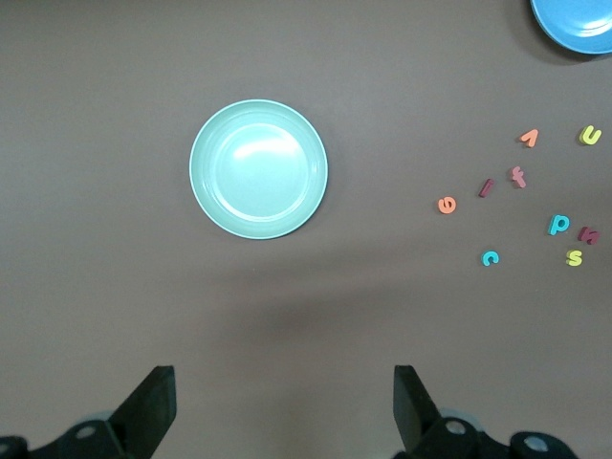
Guess how far the spot at pixel (595,252) is from the lens. In metres, please. Answer: 0.575 m
Guess how far the spot at pixel (438,163) is from the lens. In metres, please. Answer: 0.554 m
Guess how far the spot at pixel (171,382) is from the lens. In metres, please. Answer: 0.147 m
Guess how far the spot at pixel (349,78) is from the lens. In metres, please. Answer: 0.535 m
Guess how far the spot at pixel (518,110) is from the lens. In metres, please. Answer: 0.543 m
Guess how far the spot at pixel (69,76) is from the lens. In metres, please. Answer: 0.532 m
